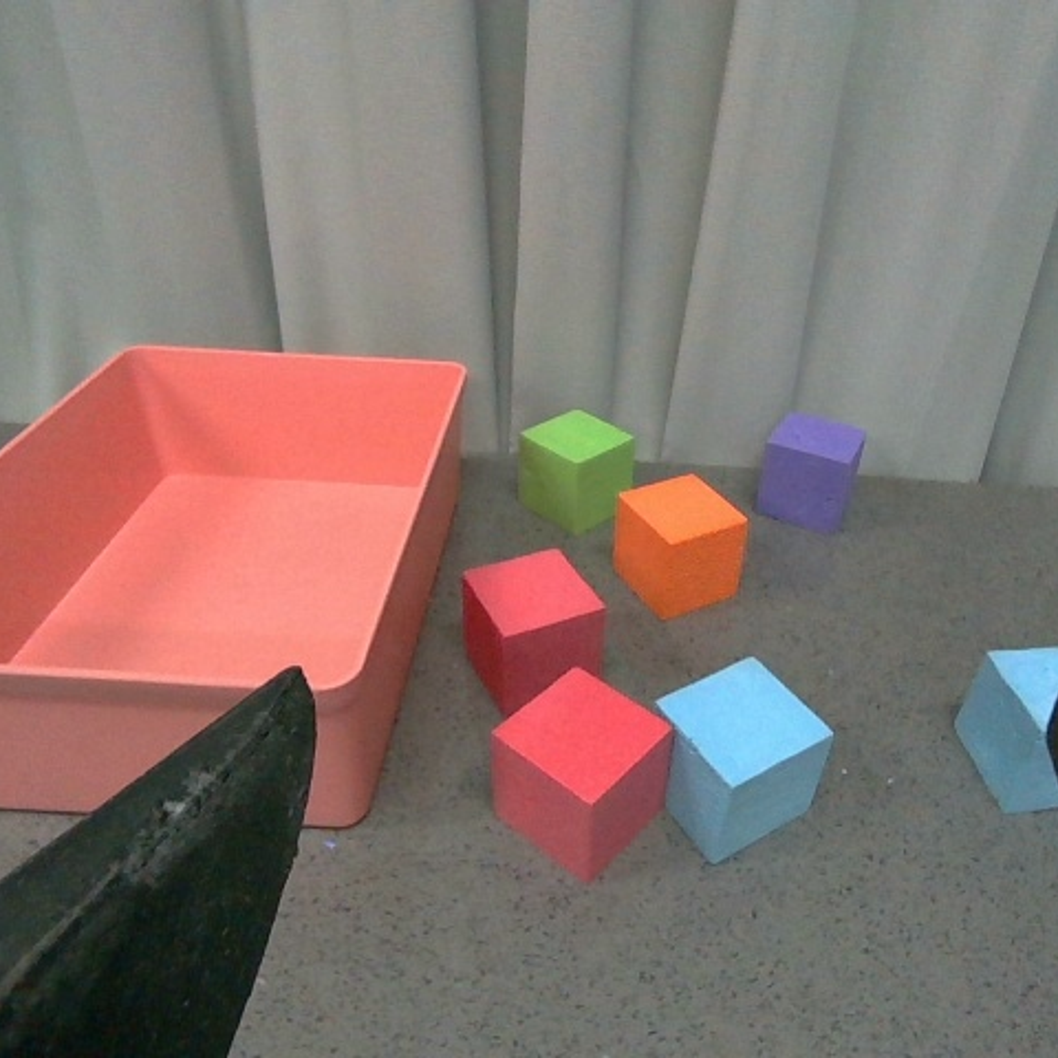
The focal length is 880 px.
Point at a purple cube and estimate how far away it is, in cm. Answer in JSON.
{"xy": [812, 452], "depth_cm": 63.3}
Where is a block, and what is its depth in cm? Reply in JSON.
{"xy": [583, 754], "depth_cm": 38.9}
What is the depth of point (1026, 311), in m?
0.652
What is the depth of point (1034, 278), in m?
0.637
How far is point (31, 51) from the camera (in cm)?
60.2
